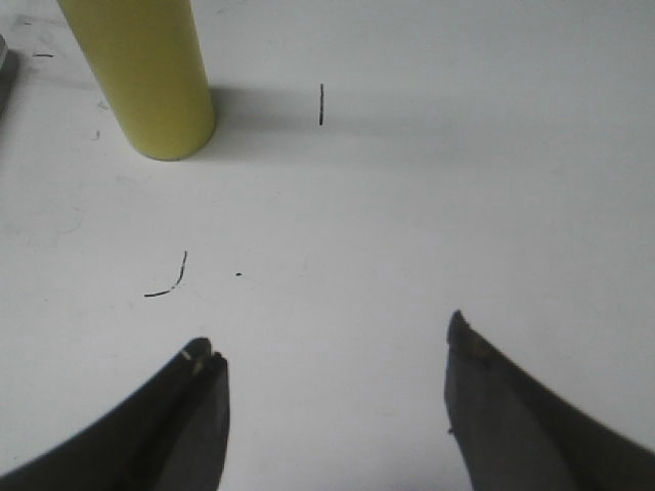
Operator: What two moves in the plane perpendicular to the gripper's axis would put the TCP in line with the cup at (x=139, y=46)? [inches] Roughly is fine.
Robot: Move the gripper 4 in left and 3 in up.
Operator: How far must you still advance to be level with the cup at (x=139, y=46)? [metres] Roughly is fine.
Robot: Approx. 0.17 m.
